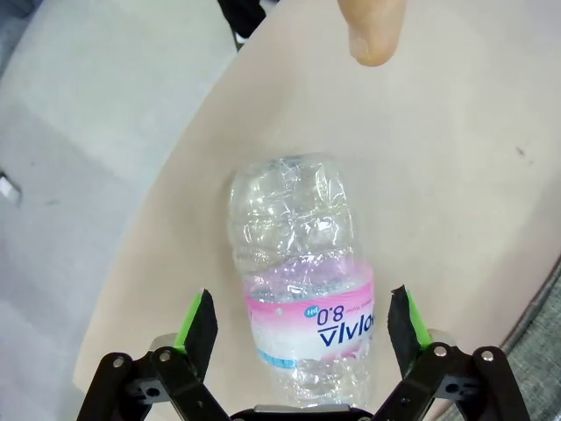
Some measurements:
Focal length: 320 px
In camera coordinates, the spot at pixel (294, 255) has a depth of 5 inches.
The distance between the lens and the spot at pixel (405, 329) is 4 inches.
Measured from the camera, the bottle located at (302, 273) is 5 inches away.
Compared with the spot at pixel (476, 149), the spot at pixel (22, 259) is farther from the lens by 35 inches.
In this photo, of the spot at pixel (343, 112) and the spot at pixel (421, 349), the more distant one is the spot at pixel (343, 112).
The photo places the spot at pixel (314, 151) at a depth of 6 inches.
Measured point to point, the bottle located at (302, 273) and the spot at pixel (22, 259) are 59 inches apart.
